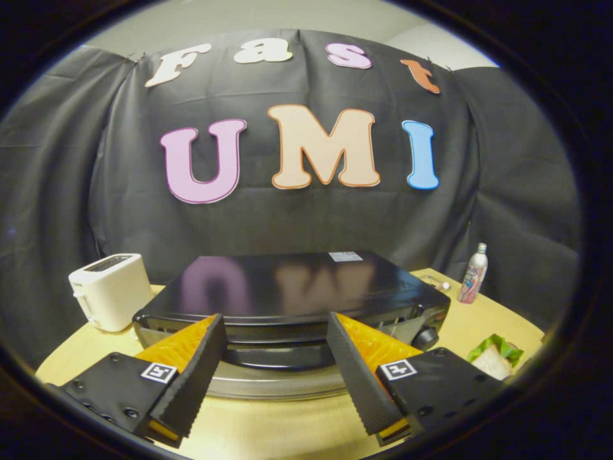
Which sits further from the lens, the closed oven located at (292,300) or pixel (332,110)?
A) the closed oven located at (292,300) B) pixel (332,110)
B
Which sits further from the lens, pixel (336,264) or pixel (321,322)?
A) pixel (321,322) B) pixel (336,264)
B
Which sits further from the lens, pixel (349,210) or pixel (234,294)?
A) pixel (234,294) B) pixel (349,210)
B
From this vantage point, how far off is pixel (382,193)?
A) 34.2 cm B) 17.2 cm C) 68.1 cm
C
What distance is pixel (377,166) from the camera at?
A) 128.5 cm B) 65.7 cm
B
